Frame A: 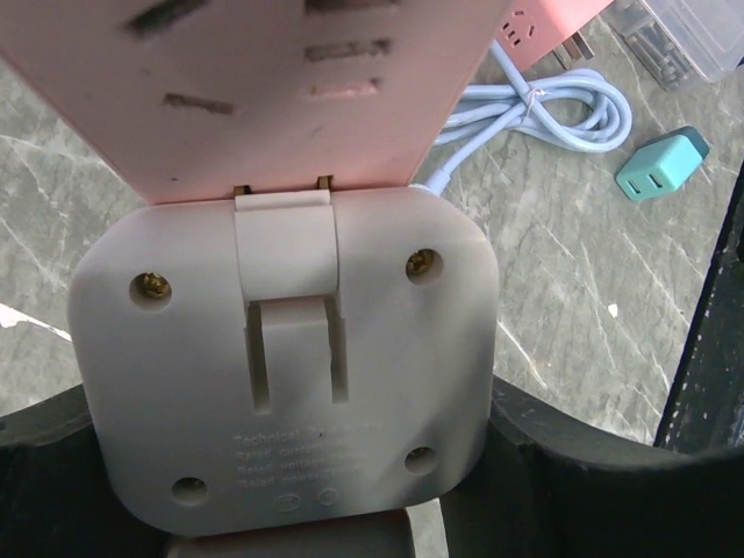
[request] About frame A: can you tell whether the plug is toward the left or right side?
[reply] Right
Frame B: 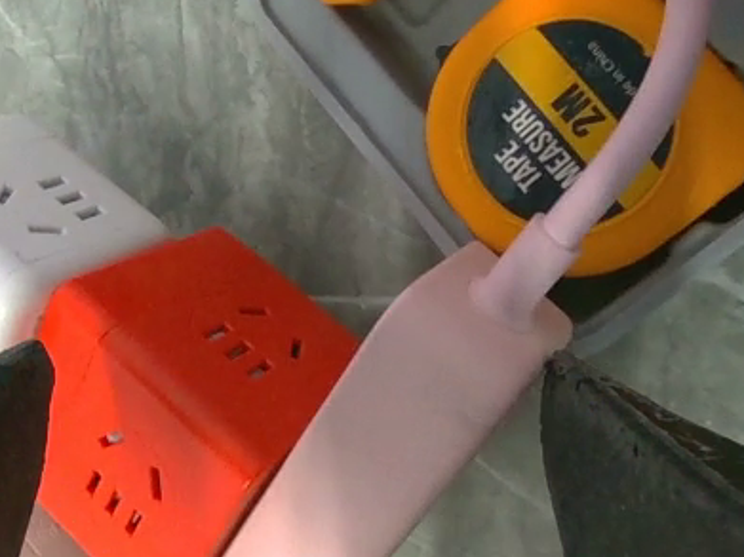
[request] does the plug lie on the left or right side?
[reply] Left
